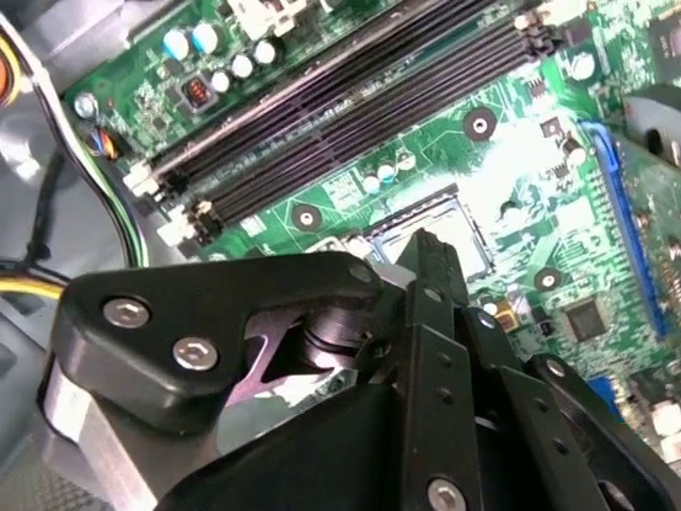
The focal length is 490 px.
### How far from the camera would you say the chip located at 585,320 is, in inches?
8.7 in

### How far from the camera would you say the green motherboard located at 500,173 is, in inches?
7.3 in

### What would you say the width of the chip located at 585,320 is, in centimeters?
1.4 cm

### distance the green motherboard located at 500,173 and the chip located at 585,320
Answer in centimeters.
8.3 cm

